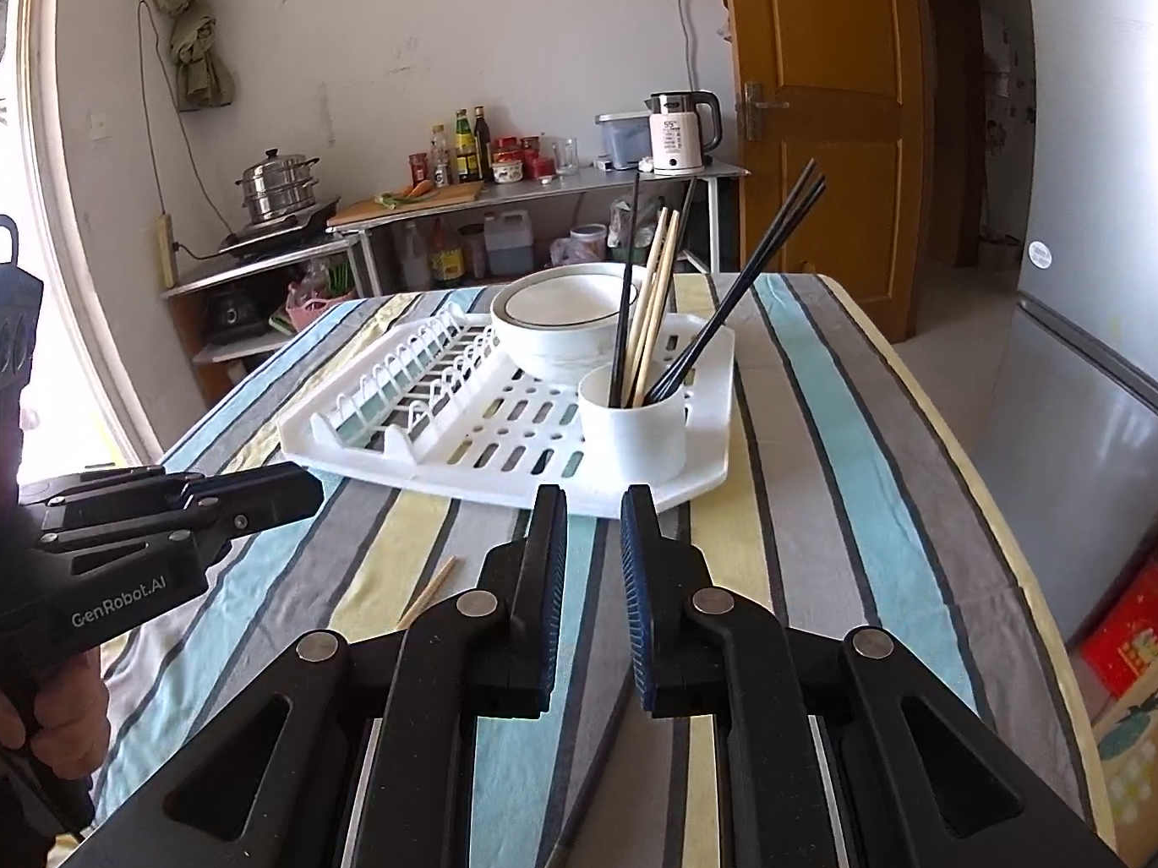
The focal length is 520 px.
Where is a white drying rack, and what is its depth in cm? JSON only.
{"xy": [430, 408], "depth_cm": 43.9}
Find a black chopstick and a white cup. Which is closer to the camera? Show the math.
Black chopstick: at (618, 366), depth ≈ 35.2 cm
White cup: at (641, 443), depth ≈ 31.2 cm
Comparison: 31.2 < 35.2
Closer to the camera: white cup
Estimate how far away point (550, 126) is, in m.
1.655
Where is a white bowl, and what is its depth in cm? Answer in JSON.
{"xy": [552, 351], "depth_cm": 40.0}
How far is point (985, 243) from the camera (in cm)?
255.0
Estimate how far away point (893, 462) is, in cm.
32.9
